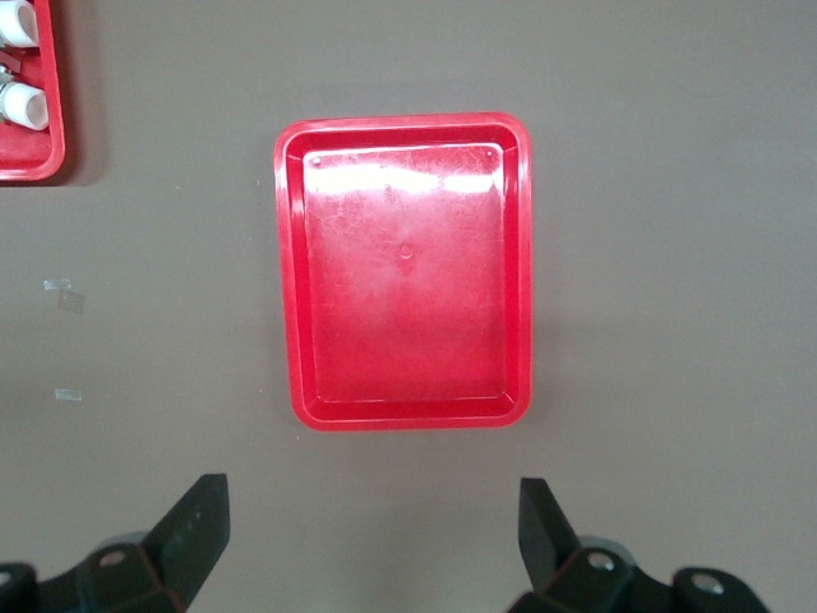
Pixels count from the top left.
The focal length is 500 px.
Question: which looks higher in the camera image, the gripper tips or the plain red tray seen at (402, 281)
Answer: the plain red tray seen at (402, 281)

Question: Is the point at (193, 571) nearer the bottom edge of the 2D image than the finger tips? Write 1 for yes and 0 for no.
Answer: 1

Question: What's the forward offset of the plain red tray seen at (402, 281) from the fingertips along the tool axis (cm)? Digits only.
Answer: 39.7

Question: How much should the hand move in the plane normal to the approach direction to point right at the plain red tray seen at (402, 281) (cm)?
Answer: right: 0.5 and up: 4.4

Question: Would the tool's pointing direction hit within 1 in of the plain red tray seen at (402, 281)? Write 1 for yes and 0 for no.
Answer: 0

